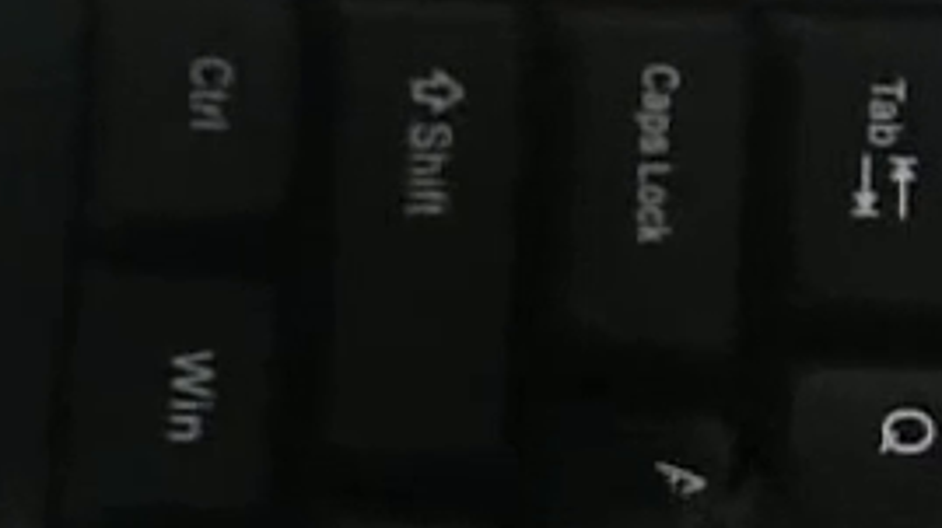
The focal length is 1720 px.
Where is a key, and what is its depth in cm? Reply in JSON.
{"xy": [425, 64], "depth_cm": 14.5}
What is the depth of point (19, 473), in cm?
14.4
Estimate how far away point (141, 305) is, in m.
0.143
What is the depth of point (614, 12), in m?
0.147
